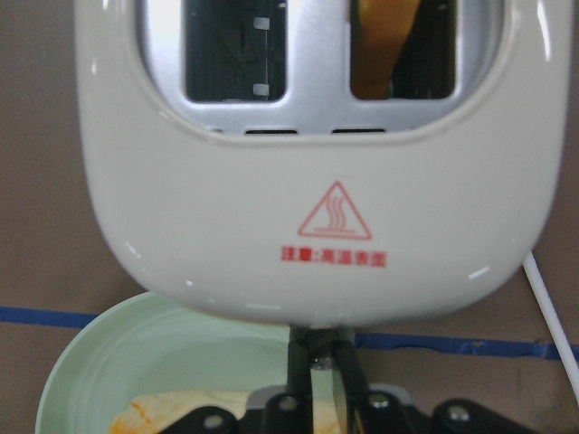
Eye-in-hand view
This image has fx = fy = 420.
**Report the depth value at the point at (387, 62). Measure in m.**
0.115

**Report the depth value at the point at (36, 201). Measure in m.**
0.267

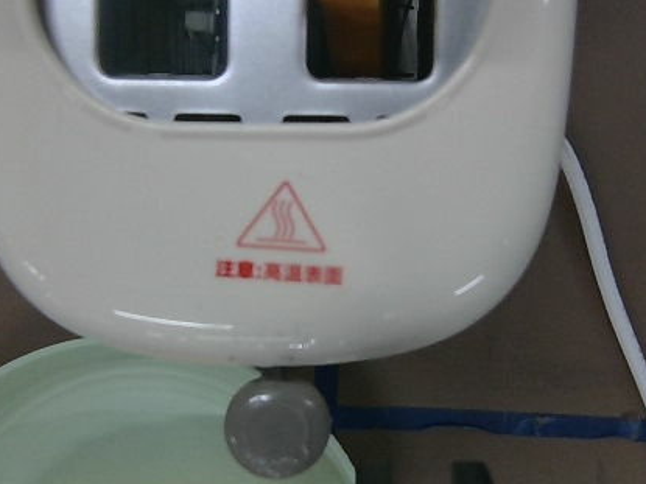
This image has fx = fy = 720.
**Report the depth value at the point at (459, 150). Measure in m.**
0.145

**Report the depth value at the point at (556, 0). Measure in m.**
0.144

